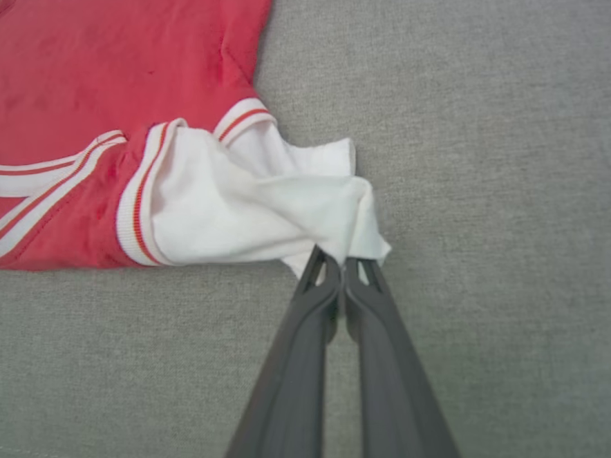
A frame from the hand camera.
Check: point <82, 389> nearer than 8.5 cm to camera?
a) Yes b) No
b
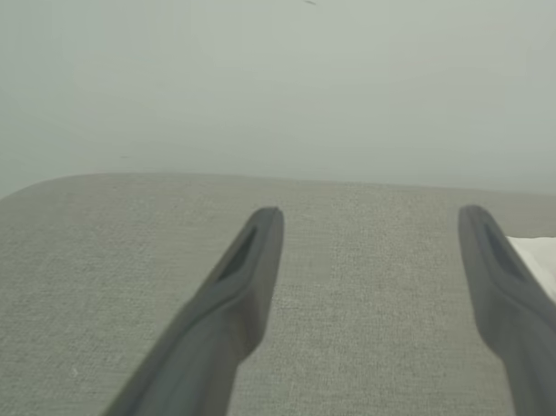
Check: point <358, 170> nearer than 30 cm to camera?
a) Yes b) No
b
